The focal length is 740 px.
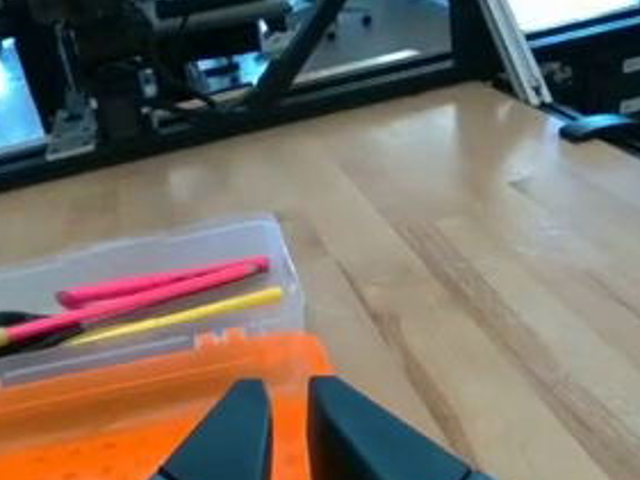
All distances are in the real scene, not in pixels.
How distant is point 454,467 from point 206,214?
533mm

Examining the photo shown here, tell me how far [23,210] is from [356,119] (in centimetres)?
33.8

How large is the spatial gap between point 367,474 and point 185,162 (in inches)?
26.36

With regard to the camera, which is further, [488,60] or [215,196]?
[488,60]

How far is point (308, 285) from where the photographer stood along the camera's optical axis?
474 millimetres

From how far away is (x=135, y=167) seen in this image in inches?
28.86

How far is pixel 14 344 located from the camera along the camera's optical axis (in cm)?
42.5

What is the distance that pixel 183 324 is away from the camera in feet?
1.384

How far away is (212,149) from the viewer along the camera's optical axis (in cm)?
74.7

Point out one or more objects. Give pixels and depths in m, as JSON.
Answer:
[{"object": "pink pen", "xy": [176, 287], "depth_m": 0.463}]

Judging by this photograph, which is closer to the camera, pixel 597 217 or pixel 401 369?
pixel 401 369

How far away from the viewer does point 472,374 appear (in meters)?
0.374

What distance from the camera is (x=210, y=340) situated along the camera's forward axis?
13.95 inches

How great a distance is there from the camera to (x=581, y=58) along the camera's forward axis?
0.821 meters

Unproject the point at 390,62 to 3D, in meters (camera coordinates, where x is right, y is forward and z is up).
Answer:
(0.074, 0.843, 0.195)

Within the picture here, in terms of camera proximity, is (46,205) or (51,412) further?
(46,205)

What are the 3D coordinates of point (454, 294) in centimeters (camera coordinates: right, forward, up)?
(7.5, 44.0, -3.2)

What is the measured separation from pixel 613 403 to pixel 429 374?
0.082 m
